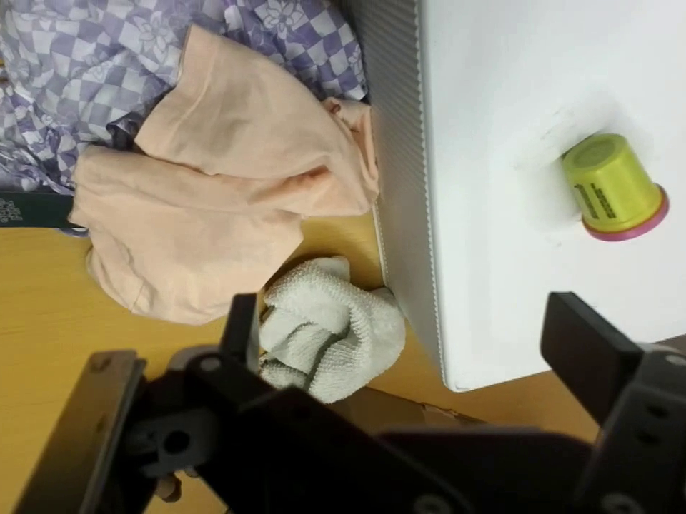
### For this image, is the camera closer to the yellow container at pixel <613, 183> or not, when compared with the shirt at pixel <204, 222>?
Yes.

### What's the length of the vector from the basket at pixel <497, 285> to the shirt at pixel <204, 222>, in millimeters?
230 millimeters.

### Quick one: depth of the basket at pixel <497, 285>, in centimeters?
40 centimeters.

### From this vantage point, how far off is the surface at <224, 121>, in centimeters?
36 centimeters.

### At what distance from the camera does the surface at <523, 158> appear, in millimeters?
340 millimeters.

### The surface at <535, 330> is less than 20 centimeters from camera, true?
No.

